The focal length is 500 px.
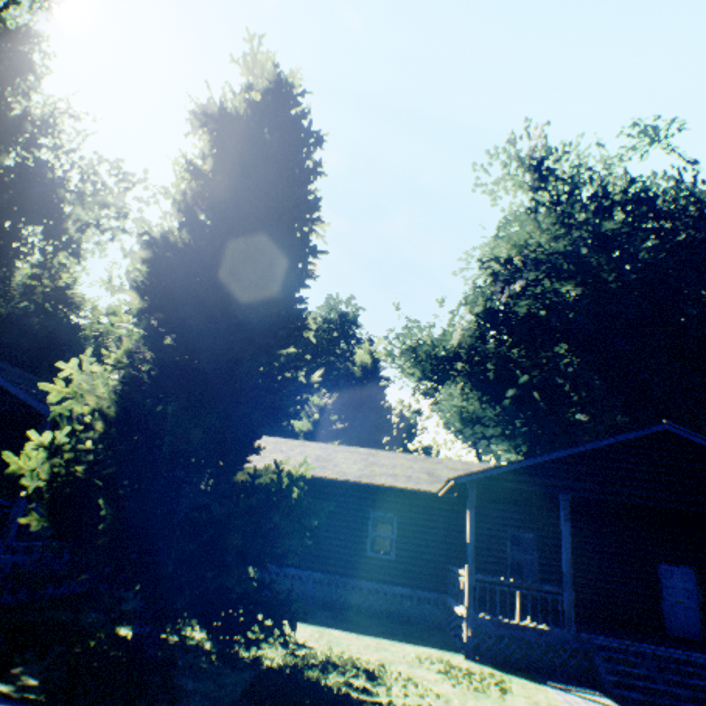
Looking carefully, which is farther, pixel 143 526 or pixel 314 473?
pixel 314 473

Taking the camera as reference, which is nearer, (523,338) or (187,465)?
(187,465)

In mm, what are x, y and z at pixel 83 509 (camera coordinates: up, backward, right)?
(-2733, -8341, -4761)

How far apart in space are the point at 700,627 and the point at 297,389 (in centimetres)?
1691

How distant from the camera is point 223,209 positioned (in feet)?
31.8

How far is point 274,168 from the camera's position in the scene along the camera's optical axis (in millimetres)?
11868

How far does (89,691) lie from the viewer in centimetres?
669

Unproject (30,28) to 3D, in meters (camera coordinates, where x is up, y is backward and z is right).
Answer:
(20.98, -29.36, -20.90)

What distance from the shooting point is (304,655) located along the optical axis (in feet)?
35.5

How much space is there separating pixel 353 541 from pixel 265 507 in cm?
1182

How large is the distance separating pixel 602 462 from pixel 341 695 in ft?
33.2

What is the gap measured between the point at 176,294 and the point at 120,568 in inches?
187

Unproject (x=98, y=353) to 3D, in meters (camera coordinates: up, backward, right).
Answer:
(-0.03, -39.51, -21.39)

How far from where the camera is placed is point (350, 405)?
202 ft

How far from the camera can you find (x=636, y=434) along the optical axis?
14.9 m

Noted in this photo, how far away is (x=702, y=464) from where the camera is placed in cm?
1501

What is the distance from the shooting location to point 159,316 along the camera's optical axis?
32.8 feet

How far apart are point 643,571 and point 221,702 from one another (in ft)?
54.3

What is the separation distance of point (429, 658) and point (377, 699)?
461 cm

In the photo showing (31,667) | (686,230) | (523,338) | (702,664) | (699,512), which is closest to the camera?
(31,667)

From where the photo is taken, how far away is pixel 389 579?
62.0 feet

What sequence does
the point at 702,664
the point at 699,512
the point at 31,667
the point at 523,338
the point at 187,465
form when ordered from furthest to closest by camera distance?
the point at 523,338
the point at 699,512
the point at 702,664
the point at 187,465
the point at 31,667

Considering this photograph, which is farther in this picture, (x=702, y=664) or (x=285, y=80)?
(x=702, y=664)
